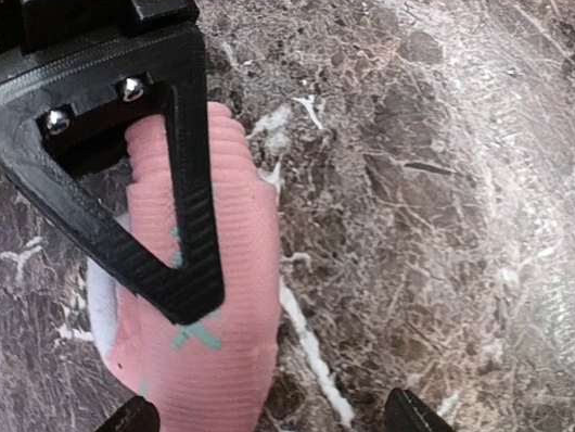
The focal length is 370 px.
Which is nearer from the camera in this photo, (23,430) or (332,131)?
(332,131)

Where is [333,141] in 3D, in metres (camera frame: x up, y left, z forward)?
(0.028, -0.017, 0.136)

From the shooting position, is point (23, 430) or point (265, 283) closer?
point (265, 283)

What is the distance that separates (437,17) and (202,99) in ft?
0.340

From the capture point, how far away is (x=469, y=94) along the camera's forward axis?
4.82 inches

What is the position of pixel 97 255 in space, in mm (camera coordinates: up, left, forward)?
(-10, 46, 82)

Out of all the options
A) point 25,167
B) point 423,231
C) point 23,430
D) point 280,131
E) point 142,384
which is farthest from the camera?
point 23,430

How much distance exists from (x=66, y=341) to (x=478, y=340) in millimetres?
191

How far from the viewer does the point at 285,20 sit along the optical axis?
149 mm

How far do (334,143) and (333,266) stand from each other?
4.5 centimetres

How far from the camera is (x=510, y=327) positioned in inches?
4.29

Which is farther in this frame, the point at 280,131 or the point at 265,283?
the point at 280,131

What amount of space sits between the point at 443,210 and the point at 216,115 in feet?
0.267

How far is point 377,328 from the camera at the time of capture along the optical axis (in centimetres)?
12.3

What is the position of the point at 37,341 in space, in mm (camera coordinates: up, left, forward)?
(-73, 143, 173)

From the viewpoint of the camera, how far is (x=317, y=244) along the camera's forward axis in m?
0.133

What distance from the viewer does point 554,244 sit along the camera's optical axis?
4.23 inches

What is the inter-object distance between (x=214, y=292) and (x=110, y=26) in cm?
7.6

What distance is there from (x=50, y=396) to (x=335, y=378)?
16.4 centimetres

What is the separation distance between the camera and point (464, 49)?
124 mm

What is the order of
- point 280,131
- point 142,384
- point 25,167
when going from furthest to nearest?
1. point 280,131
2. point 142,384
3. point 25,167

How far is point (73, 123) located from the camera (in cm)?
7.7

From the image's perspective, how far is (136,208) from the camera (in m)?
0.099
